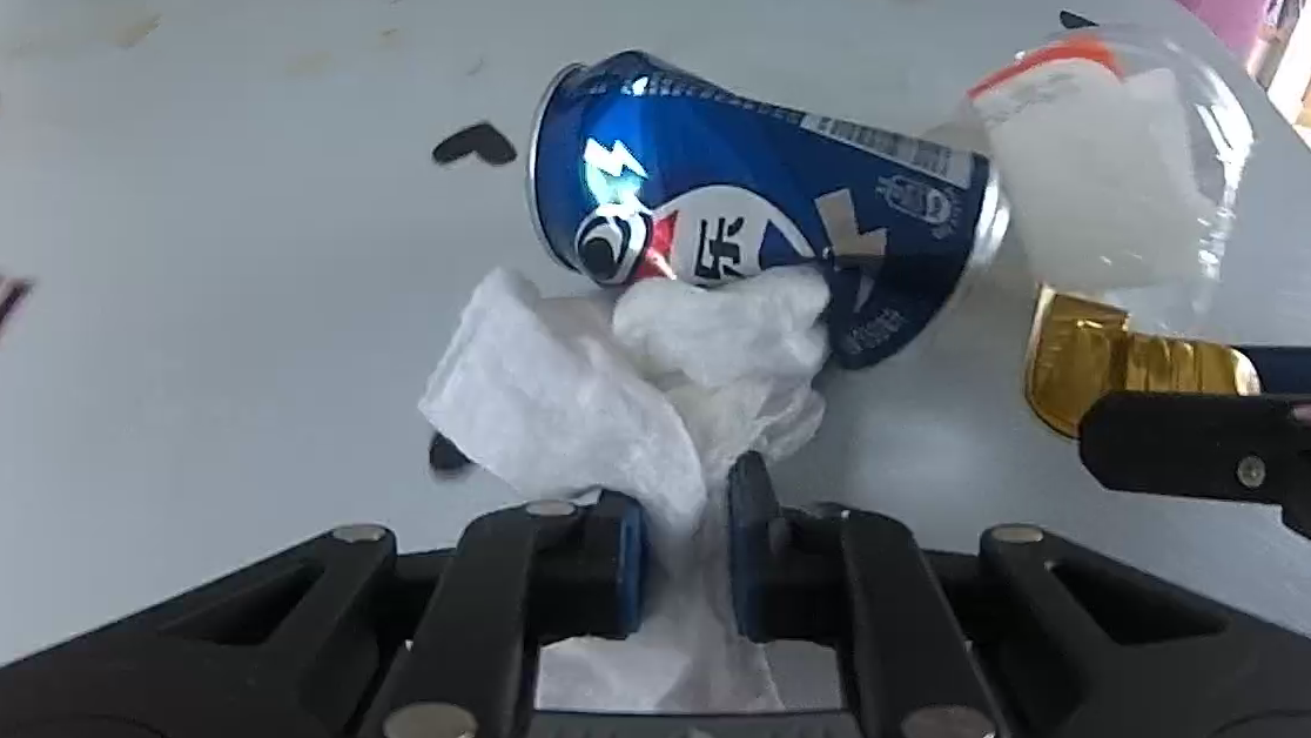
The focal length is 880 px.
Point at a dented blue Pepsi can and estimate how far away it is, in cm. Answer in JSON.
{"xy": [654, 170], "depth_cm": 18.4}
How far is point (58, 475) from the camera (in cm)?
15.7
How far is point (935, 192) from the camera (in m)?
0.176
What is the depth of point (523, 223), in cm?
24.2
